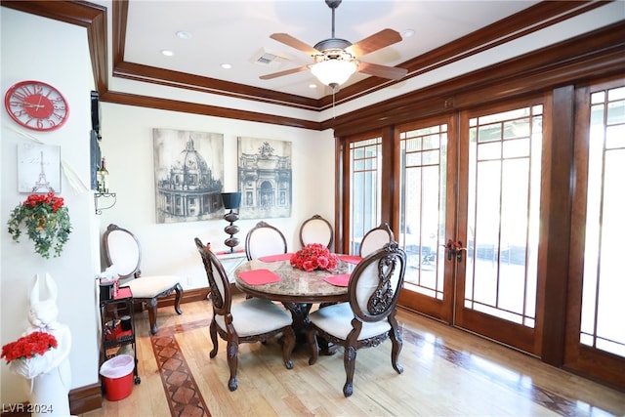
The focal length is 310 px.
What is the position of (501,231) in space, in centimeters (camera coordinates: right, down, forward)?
(183, 23, 300)

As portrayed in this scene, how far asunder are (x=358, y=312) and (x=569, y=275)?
1775 mm

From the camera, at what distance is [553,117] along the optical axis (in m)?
2.55

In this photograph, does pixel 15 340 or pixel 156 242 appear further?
pixel 156 242

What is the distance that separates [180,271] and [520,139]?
4.12 meters

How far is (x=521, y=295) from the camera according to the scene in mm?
2863

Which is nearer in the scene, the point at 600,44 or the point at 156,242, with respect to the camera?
the point at 600,44

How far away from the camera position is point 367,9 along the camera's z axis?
2473mm

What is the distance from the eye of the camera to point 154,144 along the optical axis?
3807 millimetres

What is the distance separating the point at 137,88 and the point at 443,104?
3.52m

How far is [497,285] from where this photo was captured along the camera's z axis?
9.99 feet

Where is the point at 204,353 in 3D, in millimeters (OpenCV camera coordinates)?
(-1004, 1344, 2879)

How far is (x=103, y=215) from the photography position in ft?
11.7

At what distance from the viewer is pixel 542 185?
8.71ft

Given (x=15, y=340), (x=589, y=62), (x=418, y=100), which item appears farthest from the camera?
(x=418, y=100)

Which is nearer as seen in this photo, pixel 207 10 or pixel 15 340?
pixel 15 340

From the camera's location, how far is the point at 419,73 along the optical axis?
3.48 metres

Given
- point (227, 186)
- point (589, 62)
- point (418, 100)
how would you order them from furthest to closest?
point (227, 186) > point (418, 100) > point (589, 62)

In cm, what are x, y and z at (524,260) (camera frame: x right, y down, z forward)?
(194, 47, 283)

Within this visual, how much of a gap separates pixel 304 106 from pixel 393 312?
3.57 metres

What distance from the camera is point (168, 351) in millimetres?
2916

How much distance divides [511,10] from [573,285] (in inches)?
89.6

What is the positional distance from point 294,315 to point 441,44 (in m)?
3.03
